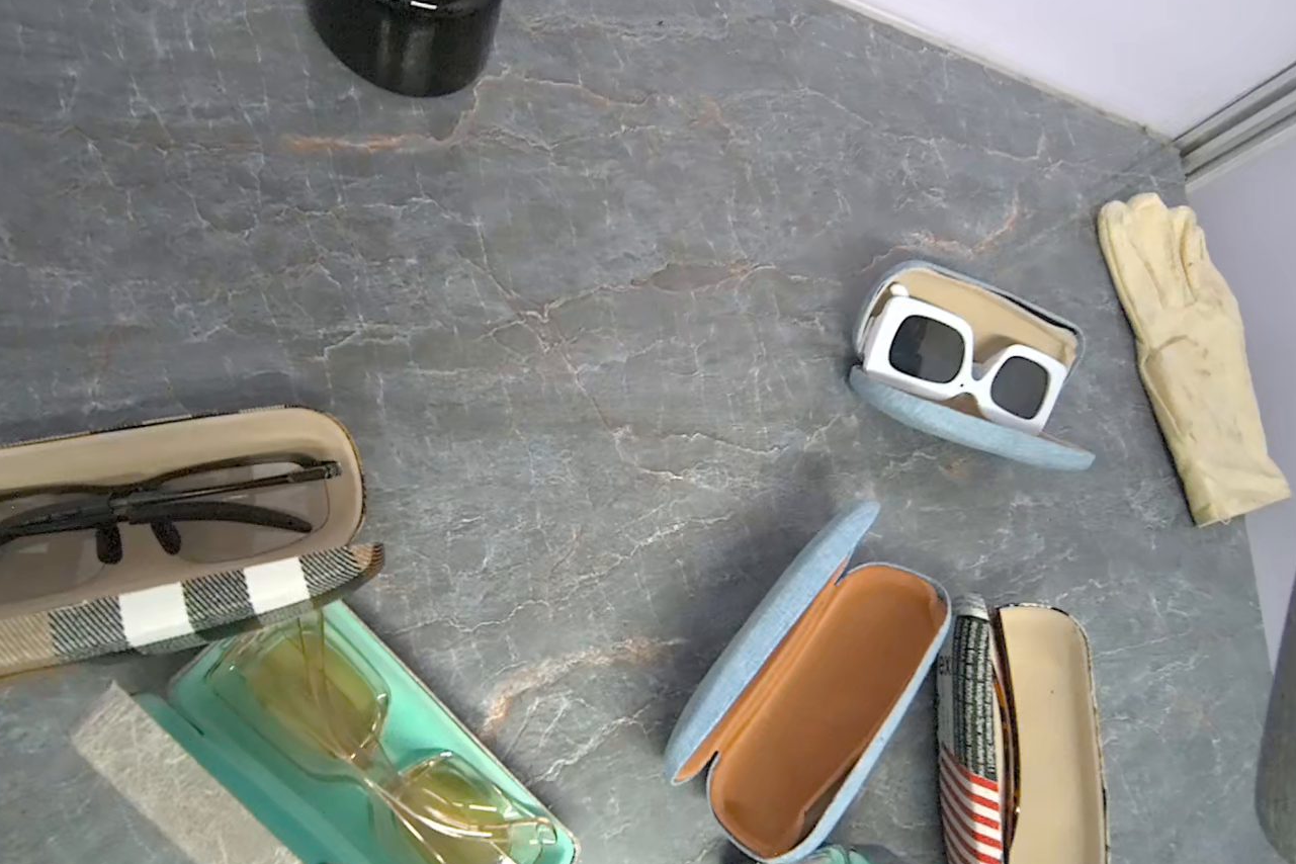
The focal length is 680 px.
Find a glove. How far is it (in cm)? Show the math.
Position in the image: (1189, 366)
Opposite edges: (1145, 195), (1242, 514)
Apparent size = √((1242 − 1145)² + (514 − 195)²) = 333 px
True size ≈ 24.2 cm
Distance = focal length × true size / apparent size = 680 × 24.2 / 333 = 49.4 cm
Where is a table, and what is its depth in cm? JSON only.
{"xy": [568, 239], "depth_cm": 35.6}
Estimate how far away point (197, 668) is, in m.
0.251
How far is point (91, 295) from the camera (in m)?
0.273
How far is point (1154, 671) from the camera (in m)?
0.464
